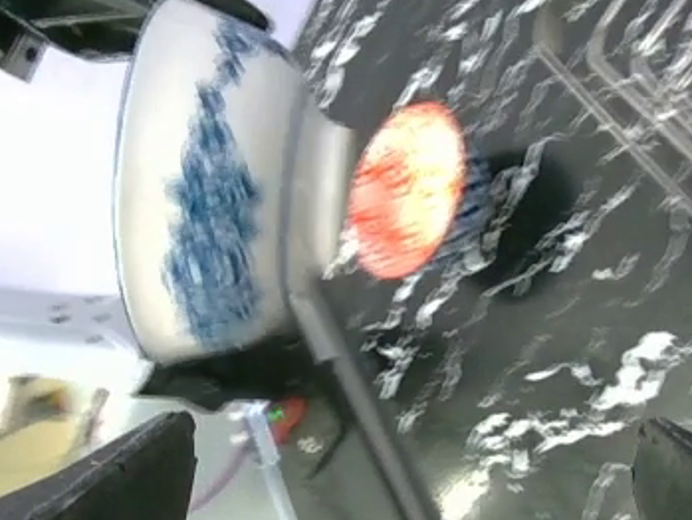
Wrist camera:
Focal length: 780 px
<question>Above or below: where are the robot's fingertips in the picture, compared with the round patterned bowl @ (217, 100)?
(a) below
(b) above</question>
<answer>(a) below</answer>
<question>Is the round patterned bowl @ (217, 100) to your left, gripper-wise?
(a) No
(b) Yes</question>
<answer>(b) Yes</answer>
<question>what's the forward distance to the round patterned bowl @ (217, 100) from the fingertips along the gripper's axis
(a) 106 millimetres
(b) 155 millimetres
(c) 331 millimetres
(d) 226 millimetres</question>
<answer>(a) 106 millimetres</answer>
